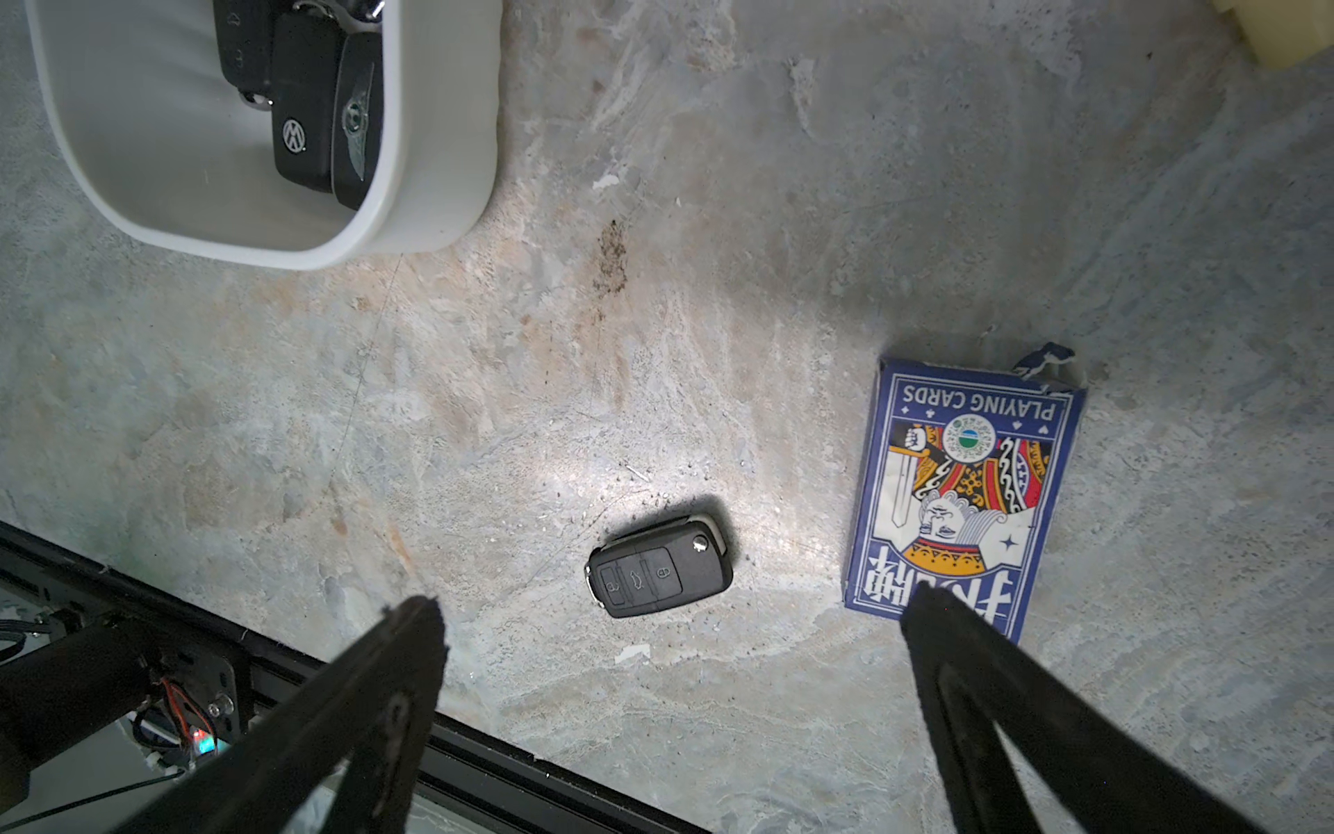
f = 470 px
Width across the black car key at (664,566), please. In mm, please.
32 millimetres

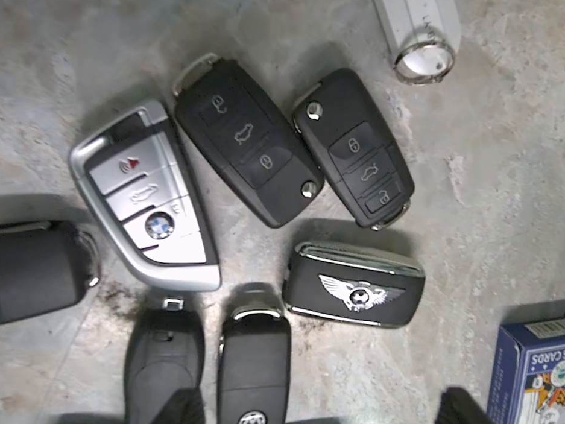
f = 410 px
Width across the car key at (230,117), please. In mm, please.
33 millimetres

